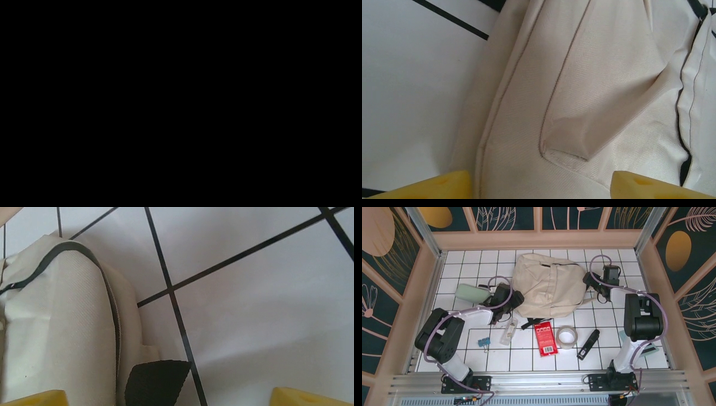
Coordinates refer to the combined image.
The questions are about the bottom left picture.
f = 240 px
Ignoring left-right and up-down, how far ahead of the fingers along the gripper's axis is the cream fabric near (x=50, y=348) in centimetres? Just the number.
Answer:
6.4
How far does the cream fabric near (x=50, y=348) sit to either side of the jaws in centimetres?
Answer:
left 7.9
